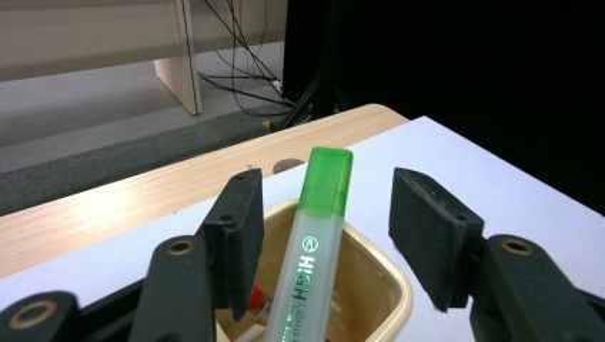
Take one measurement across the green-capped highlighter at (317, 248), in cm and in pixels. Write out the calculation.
True size ≈ 2.1 cm
Opposite edges: (288, 241), (338, 253)
Size in pixels = √((338 - 288)² + (253 - 241)²) = 51 px
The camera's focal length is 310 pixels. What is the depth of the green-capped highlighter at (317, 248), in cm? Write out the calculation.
Depth = focal length × true size / size in pixels = 310 × 2.1 / 51 = 12.8 cm
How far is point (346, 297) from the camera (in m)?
0.183
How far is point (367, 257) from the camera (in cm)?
15.2
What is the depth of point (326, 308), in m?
0.108
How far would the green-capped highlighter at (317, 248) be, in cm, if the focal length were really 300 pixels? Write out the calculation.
Depth = focal length × true size / size in pixels = 300 × 2.1 / 51 = 12.4 cm
